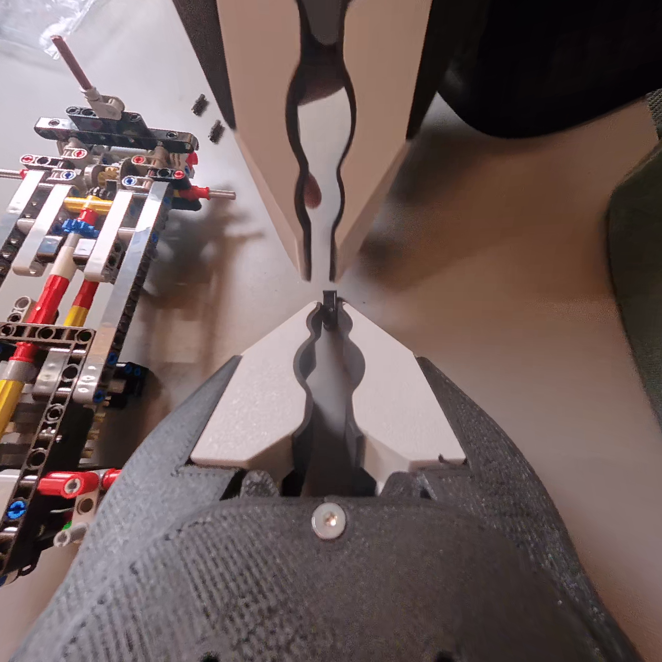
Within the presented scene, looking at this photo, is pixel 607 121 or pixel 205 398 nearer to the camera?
pixel 205 398

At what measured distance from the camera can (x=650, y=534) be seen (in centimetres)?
11.1

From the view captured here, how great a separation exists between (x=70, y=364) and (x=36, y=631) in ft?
0.337

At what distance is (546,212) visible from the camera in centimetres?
15.6

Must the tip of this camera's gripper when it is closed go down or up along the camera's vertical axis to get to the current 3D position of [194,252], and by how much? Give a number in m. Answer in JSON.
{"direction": "up", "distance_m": 0.037}

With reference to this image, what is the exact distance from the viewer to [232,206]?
189mm

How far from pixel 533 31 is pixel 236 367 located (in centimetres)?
25.8

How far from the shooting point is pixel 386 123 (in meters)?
0.096

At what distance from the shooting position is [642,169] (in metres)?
0.141

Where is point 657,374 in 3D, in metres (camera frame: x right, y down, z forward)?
(0.140, 0.019, 0.119)

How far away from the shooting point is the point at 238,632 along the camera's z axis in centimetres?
3.9

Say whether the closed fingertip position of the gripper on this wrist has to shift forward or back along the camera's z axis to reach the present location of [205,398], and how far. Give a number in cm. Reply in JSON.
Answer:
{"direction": "back", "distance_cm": 7.3}

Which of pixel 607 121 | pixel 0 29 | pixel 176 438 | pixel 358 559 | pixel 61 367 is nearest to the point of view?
pixel 358 559

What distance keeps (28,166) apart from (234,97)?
0.143 meters

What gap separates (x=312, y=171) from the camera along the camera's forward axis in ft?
0.615

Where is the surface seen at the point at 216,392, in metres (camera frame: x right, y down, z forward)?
(-0.034, 0.018, 0.081)

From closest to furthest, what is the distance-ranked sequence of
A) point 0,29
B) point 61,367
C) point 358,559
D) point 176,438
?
1. point 358,559
2. point 176,438
3. point 61,367
4. point 0,29

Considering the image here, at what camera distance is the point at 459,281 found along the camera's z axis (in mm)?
152

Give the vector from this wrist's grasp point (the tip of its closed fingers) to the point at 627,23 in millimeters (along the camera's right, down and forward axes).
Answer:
(169, -161, 6)

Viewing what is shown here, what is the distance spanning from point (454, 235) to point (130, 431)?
0.699 ft

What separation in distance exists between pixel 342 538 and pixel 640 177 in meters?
0.211

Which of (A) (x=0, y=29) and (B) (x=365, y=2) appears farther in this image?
(A) (x=0, y=29)

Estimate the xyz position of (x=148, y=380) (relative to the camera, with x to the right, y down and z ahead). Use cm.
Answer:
(-10.5, 2.9, 16.0)

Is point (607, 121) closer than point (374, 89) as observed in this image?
No

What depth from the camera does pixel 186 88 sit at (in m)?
0.229

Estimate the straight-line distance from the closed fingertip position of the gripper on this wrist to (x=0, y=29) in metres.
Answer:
0.423

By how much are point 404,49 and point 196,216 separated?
0.156 meters
